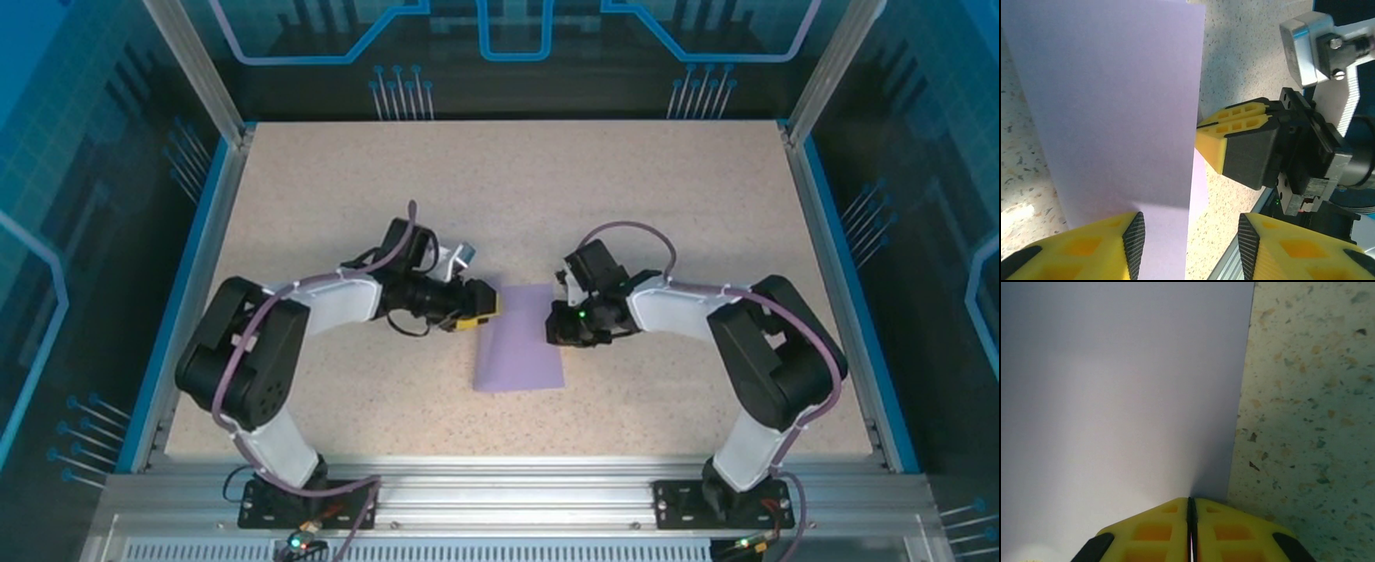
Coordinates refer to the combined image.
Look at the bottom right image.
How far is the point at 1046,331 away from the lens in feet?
0.368

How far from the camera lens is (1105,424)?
0.107m

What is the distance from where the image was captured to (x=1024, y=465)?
0.149 m

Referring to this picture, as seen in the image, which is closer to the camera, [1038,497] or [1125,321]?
[1125,321]

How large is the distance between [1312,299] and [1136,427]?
0.250 ft

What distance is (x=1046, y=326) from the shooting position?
11.1 cm

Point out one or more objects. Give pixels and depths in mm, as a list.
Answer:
- paper [1118,387]: 99 mm

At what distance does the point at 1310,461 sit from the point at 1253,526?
2.6 centimetres

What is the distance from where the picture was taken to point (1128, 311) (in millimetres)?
88

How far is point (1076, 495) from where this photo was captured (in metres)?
0.129

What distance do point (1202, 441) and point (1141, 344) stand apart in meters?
0.044

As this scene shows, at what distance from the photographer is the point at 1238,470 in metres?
0.081

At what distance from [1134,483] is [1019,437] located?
0.093 m

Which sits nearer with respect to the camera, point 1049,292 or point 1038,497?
point 1049,292

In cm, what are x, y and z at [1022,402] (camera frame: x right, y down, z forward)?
(-9.8, -1.3, 13.4)

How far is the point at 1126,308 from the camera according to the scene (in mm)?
88

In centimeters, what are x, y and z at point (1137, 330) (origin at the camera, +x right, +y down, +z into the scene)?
(-2.0, -3.6, 8.8)

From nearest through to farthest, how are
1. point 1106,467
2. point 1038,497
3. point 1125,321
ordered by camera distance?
point 1125,321, point 1106,467, point 1038,497
